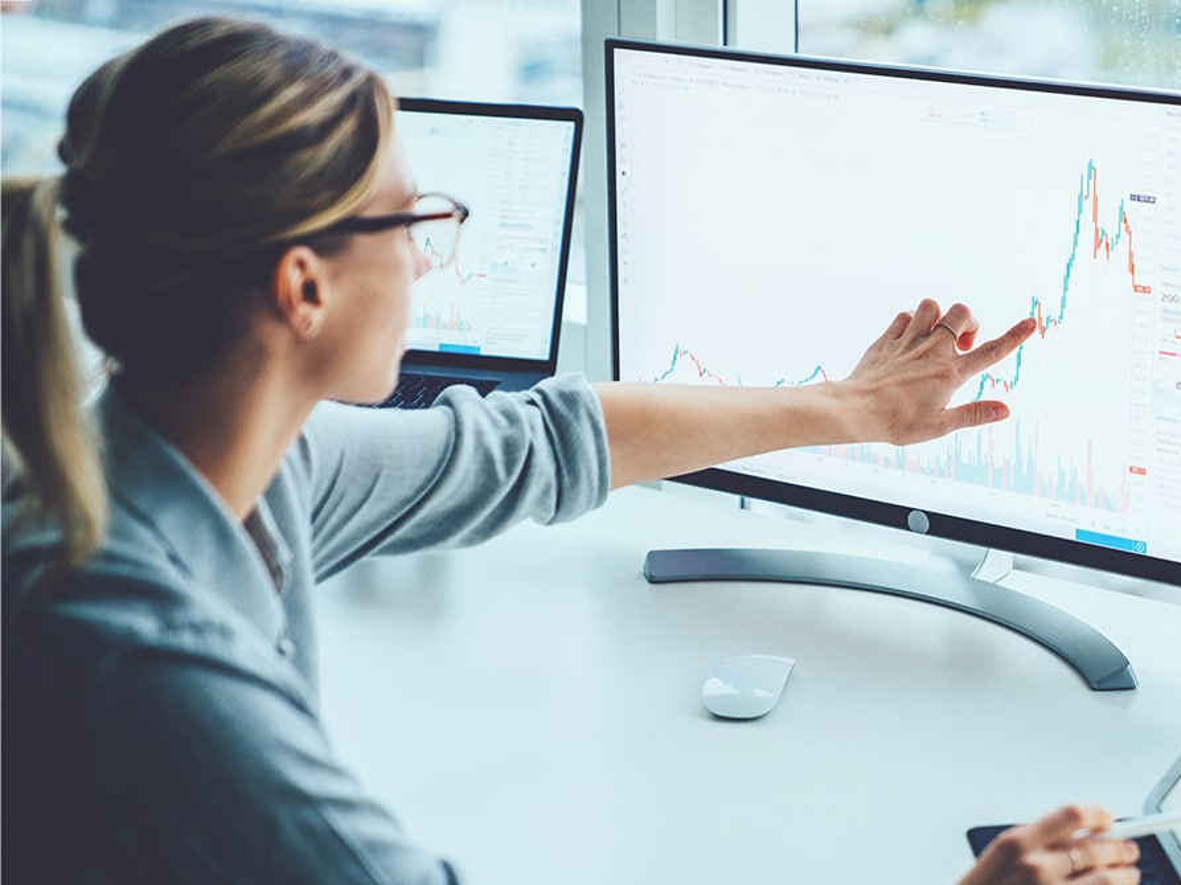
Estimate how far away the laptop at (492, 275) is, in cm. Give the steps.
Edges: (494, 103), (480, 392)
True span ≈ 30.3 cm
Apparent span = sqrt((494 - 480)^2 + (392 - 103)^2) = 289 px
Focal length ≈ 1580 px
Depth = focal length * true span / apparent span = 1580 * 30.3 / 289 = 165.7 cm
